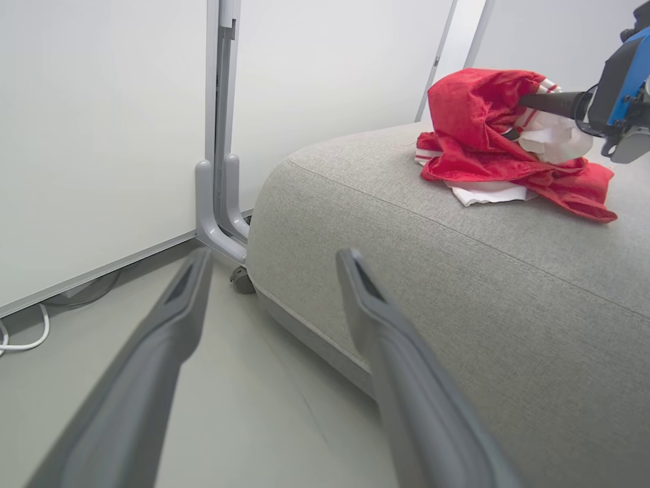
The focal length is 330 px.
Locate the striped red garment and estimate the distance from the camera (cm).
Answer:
[480, 128], 37.4 cm

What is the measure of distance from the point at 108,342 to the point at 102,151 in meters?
0.33

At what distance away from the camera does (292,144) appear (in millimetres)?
892

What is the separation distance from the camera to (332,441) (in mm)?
491

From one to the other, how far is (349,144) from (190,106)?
12.38 inches

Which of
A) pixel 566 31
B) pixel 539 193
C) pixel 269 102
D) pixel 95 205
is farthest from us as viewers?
pixel 566 31

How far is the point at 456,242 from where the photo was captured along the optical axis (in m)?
0.36

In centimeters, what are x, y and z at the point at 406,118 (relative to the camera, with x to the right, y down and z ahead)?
(34.4, -53.1, 143.4)

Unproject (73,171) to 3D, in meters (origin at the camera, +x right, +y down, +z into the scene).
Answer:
(-0.390, -0.113, 0.463)

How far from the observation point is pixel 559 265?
326mm

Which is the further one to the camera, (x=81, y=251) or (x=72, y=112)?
(x=81, y=251)

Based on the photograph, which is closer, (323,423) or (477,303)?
(477,303)

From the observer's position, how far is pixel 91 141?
0.47m

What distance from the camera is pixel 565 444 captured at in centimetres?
32.8

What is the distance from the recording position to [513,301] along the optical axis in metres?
0.33

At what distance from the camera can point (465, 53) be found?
4.298 ft

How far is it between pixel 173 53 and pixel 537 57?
4.069ft

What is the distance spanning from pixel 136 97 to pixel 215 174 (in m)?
0.25
